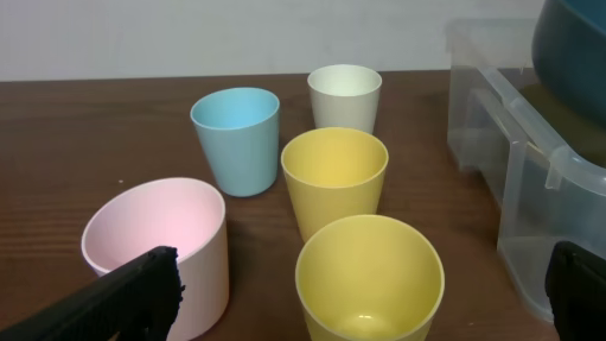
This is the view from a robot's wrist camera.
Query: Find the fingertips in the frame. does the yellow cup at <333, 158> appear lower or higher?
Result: In the frame, the yellow cup at <333, 158> appears higher than the fingertips.
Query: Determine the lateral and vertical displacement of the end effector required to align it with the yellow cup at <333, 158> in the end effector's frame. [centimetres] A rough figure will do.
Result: To center the yellow cup at <333, 158> on the tool axis, the gripper moves 2 centimeters to the left and 9 centimeters down.
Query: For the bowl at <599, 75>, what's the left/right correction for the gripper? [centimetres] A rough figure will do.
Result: It's 15 centimeters to the right.
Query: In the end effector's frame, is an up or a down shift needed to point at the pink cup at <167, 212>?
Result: To aim directly at the pink cup at <167, 212>, the end effector must shift, in its own frame, down.
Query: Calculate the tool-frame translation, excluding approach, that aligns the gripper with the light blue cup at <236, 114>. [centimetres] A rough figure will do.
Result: It's 11 centimeters to the left and 8 centimeters down in the gripper's frame.
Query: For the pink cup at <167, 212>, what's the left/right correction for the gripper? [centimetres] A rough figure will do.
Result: It's 13 centimeters to the left.
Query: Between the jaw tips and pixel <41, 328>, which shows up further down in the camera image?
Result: Pixel <41, 328> is further down in the camera image.
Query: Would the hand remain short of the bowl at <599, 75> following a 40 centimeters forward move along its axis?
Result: no
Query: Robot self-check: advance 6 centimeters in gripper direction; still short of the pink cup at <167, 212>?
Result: yes
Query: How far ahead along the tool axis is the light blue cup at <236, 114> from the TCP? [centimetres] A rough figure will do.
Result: Close to 26 centimeters.
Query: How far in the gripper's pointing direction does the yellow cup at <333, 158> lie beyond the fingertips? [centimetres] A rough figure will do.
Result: Estimated 20 centimeters.
